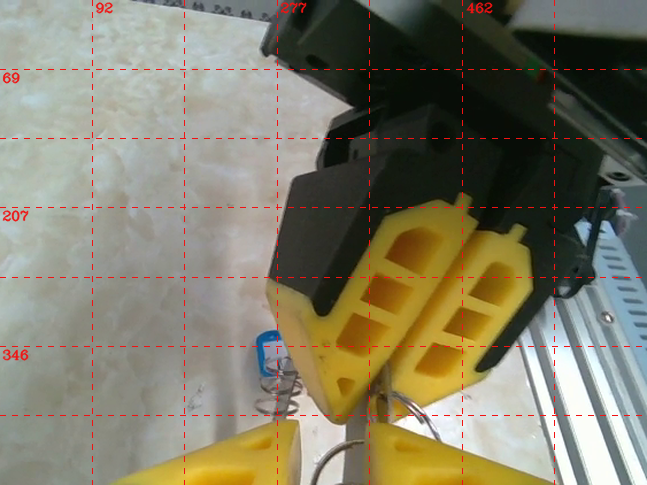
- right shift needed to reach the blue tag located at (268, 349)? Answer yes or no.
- no
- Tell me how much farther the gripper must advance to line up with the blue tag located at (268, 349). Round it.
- ~16 centimeters
